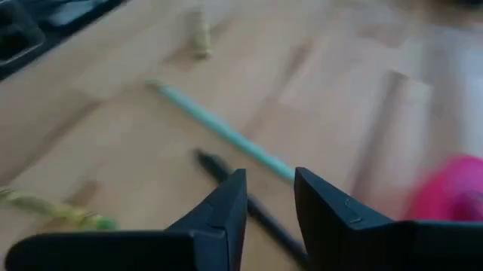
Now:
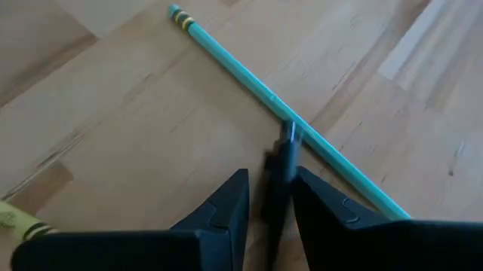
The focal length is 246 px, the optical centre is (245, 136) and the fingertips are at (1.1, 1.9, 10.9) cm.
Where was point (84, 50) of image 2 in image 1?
[94, 110]
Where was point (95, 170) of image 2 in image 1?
[116, 180]
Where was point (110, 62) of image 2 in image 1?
[112, 116]
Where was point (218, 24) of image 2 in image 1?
[179, 83]
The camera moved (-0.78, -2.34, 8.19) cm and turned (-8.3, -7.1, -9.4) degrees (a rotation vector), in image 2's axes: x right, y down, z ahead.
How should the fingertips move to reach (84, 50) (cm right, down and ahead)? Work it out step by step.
Match in image 1: (94, 110)
Lens distortion: small
Corrected for the turn = (94, 110) rotated by (8.3, 7.1, 9.4) degrees = (138, 55)
Shift in x = 138 - 84 = 54 px
Pixels from centre = 138 - 245 = -107 px
Depth = (focal length × move right - pixels from centre × move ahead) / shift = (246 × (-0.78) - (-107) × 8.19) / 54 = (-191.88 - (-876.33)) / 54 = 684.45 / 54 = 12.7 cm
Right of the camera = (x - centre x) × depth / focal length = (84 - 245) × 12.7 / 246 = -8.3 cm
Down from the camera = (y - centre y) × depth / focal length = (50 - 136) × 12.7 / 246 = -4.4 cm
From the fingertips = (right, down, depth) - fingertips = (-8.3, -4.4, 12.7) - (1.1, 1.9, 10.9) = (-9.4, -6.3, 1.8) cm
Is that point where the fingertips would close? no
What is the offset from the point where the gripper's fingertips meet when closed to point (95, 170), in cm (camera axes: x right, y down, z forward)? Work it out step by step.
Match in image 1: (116, 180)
Lens distortion: small
Corrected for the turn = (116, 180) rotated by (8.3, 7.1, 9.4) degrees = (151, 125)
Shift in x = 151 - 95 = 56 px
Pixels from centre = 151 - 245 = -94 px
Depth = (focal length × move right - pixels from centre × move ahead) / shift = (246 × (-0.78) - (-94) × 8.19) / 56 = (-191.88 - (-769.86)) / 56 = 577.98 / 56 = 10.3 cm
Right of the camera = (x - centre x) × depth / focal length = (95 - 245) × 10.3 / 246 = -6.3 cm
Down from the camera = (y - centre y) × depth / focal length = (170 - 136) × 10.3 / 246 = 1.4 cm
From the fingertips = (right, down, depth) - fingertips = (-6.3, 1.4, 10.3) - (1.1, 1.9, 10.9) = (-7.4, -0.5, -0.6) cm
Is that point where the fingertips would close? no
